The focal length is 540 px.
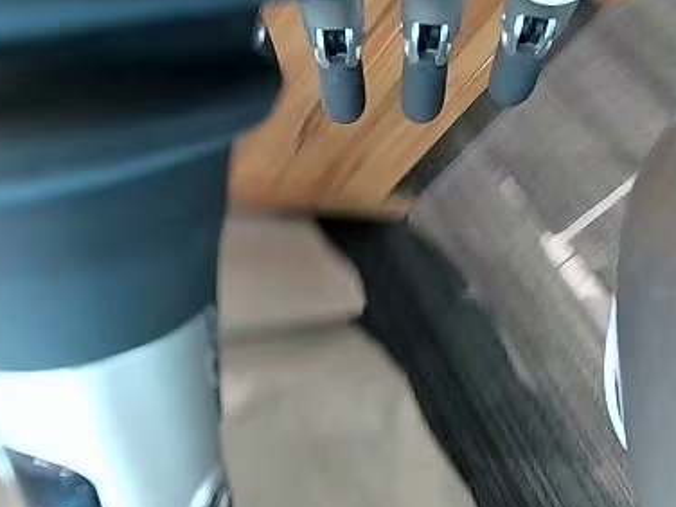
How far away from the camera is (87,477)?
0.241 feet

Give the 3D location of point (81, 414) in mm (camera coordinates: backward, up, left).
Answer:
(-69, -19, 31)

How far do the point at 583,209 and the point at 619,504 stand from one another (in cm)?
33.0

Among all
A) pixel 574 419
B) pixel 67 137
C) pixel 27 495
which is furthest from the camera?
pixel 574 419

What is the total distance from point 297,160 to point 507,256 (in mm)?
304

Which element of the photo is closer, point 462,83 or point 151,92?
point 151,92

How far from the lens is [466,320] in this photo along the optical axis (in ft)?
2.308

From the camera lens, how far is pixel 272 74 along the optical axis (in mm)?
63

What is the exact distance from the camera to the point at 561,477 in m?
0.597

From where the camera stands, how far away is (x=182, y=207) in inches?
2.53

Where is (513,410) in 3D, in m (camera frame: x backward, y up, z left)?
(-0.647, -0.192, -0.214)

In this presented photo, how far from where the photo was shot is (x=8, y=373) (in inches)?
2.60

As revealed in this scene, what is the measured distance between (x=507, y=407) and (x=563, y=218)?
0.794 feet

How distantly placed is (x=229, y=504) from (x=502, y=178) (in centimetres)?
66.2

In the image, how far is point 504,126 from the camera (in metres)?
0.697

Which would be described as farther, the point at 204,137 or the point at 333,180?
the point at 333,180

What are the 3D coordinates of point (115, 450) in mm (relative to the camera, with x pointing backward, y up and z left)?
(-72, -25, 28)

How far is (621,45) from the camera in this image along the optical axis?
0.613m

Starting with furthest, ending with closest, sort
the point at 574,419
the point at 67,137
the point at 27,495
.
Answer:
the point at 574,419
the point at 27,495
the point at 67,137

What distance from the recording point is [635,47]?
1.973 feet

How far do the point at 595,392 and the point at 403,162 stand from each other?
34.8 centimetres

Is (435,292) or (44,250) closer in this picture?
(44,250)

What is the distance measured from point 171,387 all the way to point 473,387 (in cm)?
65.7
